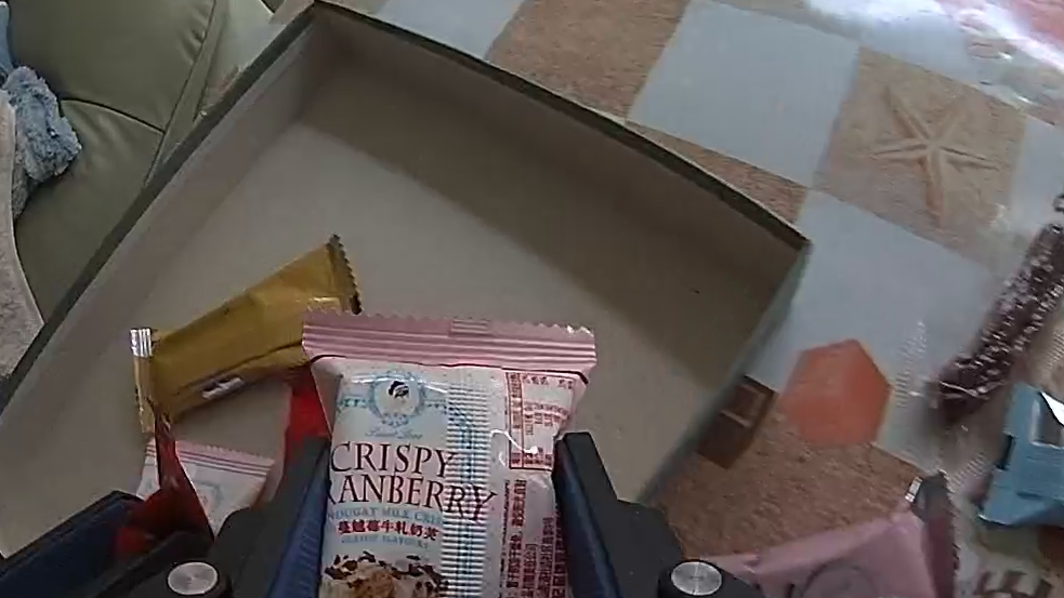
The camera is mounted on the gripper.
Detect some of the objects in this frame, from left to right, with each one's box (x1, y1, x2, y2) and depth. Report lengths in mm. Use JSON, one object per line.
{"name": "gold snack wrapper", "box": [130, 236, 360, 435], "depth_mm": 210}
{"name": "pink snack wrapper", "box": [136, 437, 274, 533], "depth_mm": 198}

